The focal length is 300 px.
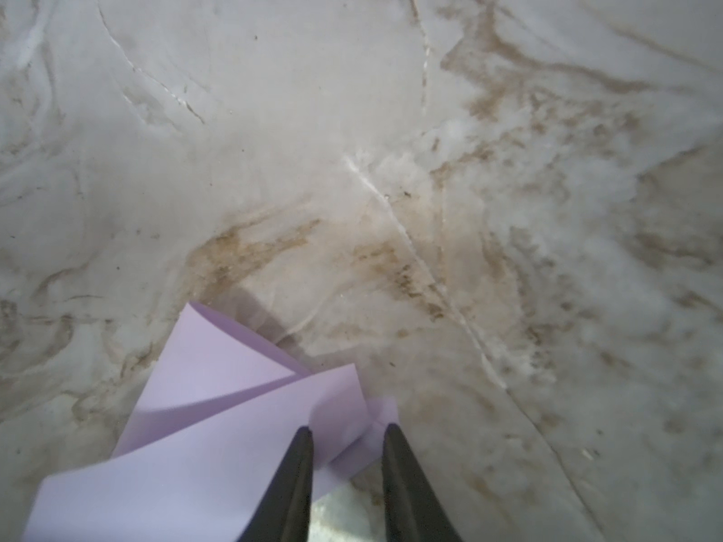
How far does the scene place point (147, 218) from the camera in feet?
0.403

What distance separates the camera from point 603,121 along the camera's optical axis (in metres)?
0.095

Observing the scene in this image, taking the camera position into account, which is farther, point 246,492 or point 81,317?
point 81,317

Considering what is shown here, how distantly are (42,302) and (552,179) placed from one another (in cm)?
20.7

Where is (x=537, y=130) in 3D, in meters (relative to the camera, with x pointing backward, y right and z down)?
(-0.098, 0.055, -0.041)

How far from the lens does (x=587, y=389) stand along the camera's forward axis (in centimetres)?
9.0

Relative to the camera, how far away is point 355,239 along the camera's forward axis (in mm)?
106

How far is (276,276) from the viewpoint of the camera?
11.0 centimetres

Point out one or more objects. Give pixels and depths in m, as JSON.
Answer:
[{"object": "paper", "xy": [211, 422], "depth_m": 0.100}]

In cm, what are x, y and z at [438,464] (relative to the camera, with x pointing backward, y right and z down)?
(-9.6, 2.4, 5.6)

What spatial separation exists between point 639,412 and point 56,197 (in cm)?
23.1

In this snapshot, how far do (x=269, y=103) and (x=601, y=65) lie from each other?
0.111 metres

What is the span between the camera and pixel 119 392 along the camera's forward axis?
11.9 cm

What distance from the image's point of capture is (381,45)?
0.110 meters

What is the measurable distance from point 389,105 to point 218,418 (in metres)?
0.116

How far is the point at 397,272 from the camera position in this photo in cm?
10.2

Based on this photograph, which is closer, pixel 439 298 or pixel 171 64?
pixel 439 298
